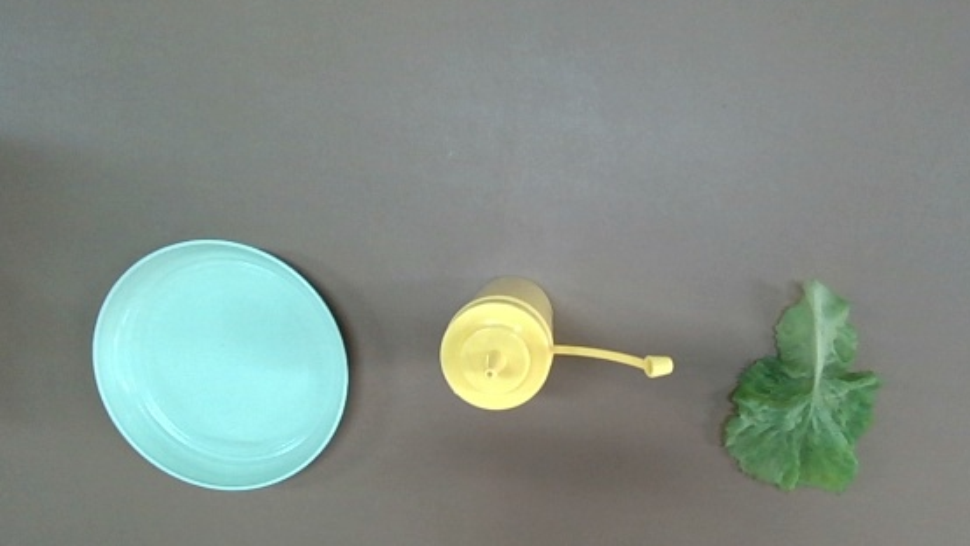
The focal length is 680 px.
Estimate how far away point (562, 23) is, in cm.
49.4
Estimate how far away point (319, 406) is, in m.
0.54
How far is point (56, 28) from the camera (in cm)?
50.0
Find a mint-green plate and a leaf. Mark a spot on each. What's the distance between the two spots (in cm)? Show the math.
Mint-green plate: at (219, 352), depth ≈ 53.9 cm
Leaf: at (802, 408), depth ≈ 52.8 cm
Offset across the image ≈ 46.4 cm
Depth offset = 53.9 − 52.8 = 1.1 cm
Straight-line distance = √(offset across the image² + depth offset²) = √(46.4² + 1.1²) = 46.4 cm
